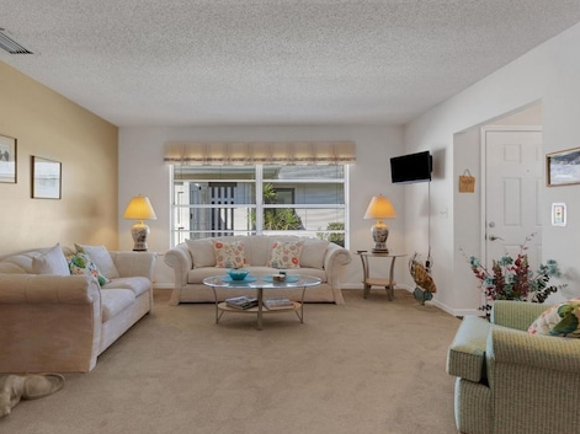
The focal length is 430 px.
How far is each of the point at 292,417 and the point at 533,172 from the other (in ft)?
13.4

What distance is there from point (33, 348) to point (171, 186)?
381 cm

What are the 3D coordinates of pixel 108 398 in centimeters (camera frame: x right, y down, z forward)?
(-115, 116, 266)

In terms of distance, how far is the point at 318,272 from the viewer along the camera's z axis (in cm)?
555

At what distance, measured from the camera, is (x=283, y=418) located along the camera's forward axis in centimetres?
249

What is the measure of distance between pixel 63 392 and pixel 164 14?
8.50ft

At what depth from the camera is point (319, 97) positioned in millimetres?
4947

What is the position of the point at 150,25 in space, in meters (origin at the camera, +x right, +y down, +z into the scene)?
(-0.98, -1.35, 2.92)

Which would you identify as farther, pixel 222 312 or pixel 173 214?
pixel 173 214

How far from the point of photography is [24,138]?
386 centimetres

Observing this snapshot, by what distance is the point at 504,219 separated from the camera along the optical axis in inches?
196

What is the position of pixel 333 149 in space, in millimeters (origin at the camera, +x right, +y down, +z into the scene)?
(640, -1027, 6513)

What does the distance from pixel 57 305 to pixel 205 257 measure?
274 cm

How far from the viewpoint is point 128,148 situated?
253 inches

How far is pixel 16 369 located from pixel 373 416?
2532 mm

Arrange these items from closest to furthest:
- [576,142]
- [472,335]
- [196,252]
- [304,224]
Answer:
[472,335] < [576,142] < [196,252] < [304,224]

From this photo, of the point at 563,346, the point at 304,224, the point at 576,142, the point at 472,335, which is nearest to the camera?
the point at 563,346

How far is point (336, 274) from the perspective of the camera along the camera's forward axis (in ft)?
18.0

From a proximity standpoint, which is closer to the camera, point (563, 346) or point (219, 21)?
point (563, 346)

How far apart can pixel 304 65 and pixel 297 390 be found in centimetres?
269

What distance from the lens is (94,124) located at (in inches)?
216

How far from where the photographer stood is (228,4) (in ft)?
8.68

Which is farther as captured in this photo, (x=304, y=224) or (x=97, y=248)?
(x=304, y=224)
